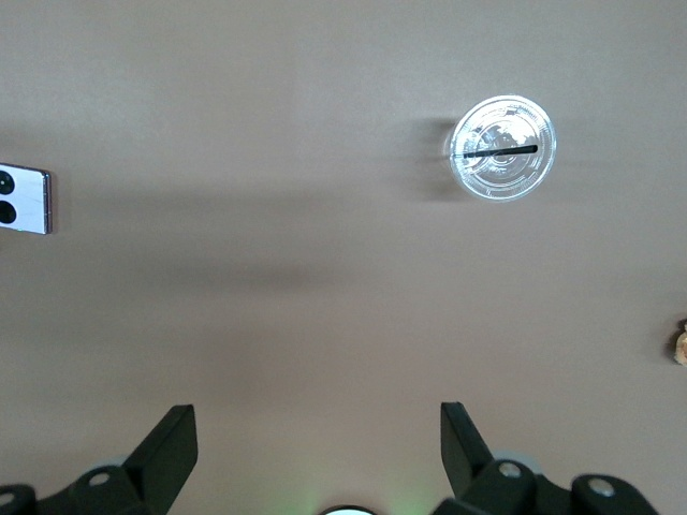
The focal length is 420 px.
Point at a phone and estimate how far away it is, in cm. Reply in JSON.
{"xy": [23, 199], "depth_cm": 55.0}
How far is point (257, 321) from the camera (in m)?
0.60
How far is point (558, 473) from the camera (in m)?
0.64
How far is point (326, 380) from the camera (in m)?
0.62
